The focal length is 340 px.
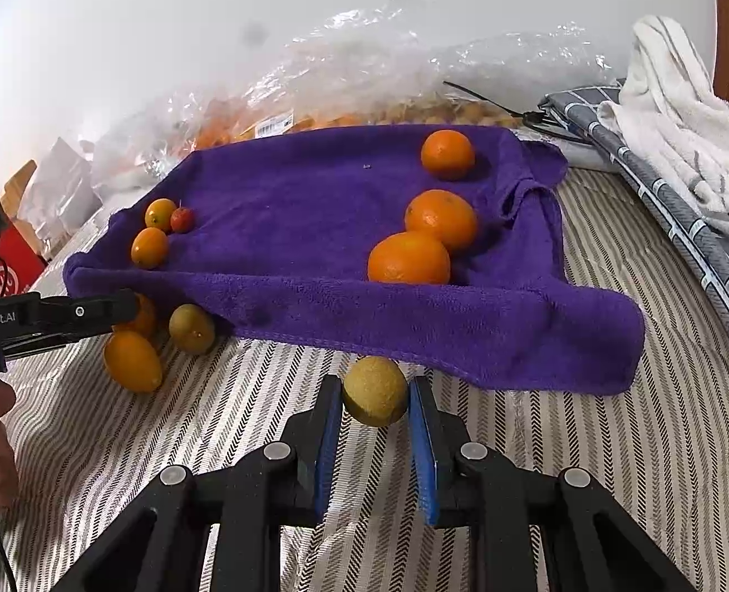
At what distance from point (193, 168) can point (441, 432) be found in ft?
1.187

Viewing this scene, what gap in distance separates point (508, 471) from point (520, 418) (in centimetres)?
6.4

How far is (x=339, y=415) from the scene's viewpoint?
103 mm

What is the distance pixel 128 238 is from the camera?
255 millimetres

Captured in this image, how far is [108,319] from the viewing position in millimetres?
149

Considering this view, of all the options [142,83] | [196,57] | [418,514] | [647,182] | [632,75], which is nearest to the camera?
[418,514]

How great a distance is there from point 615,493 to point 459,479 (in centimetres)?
8.4

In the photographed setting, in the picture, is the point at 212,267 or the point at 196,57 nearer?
the point at 212,267

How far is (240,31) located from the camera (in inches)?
13.87

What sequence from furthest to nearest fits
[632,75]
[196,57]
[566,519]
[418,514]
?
1. [196,57]
2. [632,75]
3. [418,514]
4. [566,519]

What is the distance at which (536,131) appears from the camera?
0.884ft

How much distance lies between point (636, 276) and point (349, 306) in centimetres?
17.5

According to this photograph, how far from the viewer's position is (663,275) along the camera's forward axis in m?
0.159

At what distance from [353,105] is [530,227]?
26.9 centimetres

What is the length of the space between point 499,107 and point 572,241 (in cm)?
21.2

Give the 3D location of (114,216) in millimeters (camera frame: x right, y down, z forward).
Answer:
(-234, -74, 254)

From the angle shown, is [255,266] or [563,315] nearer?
[563,315]

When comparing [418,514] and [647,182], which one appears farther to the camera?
[647,182]

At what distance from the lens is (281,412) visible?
0.145 metres

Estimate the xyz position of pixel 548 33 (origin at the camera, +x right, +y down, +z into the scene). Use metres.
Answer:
(0.190, -0.277, 0.242)

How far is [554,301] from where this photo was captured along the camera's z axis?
0.117 metres

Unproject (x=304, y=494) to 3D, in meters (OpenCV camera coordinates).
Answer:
(-0.014, 0.045, 0.068)

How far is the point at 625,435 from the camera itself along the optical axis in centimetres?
10.5
